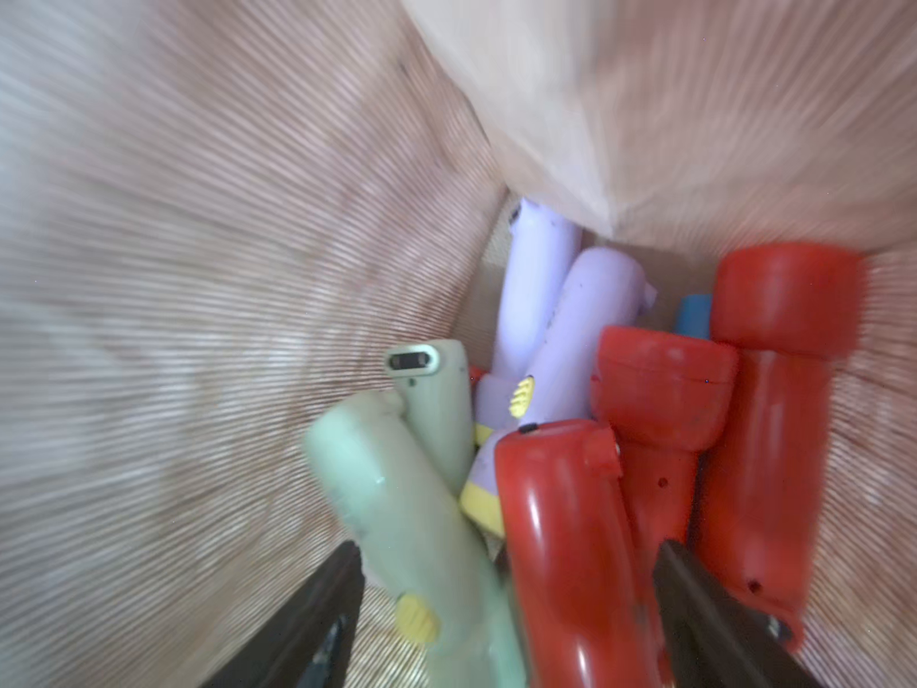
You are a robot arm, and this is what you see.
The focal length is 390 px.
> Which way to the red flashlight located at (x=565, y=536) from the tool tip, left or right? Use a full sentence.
Relative to the end effector, the red flashlight located at (x=565, y=536) falls on the right.
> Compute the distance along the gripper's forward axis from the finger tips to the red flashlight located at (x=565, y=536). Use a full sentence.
Along where the gripper points, the separation between its tips and the red flashlight located at (x=565, y=536) is 8 millimeters.
